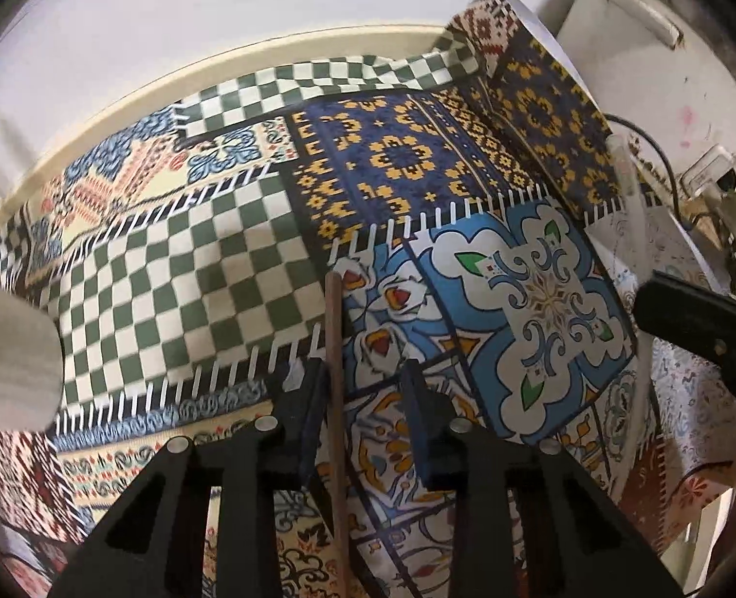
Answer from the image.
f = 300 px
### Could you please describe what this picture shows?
A black two-jawed gripper is positioned over a thin brown stick lying on a surface covered in colourful patchwork-patterned fabric, with a pale rounded object at the left edge.

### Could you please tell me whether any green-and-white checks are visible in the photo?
Yes, there are.

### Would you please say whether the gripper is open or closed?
The gripper is open, with a gap between its two jaws.

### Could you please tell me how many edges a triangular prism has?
A triangular prism has nine edges.

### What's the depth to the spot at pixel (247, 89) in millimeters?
167 mm.

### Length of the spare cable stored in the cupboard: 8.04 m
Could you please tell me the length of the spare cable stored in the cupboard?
The spare cable stored in the cupboard is 8.04 m long.

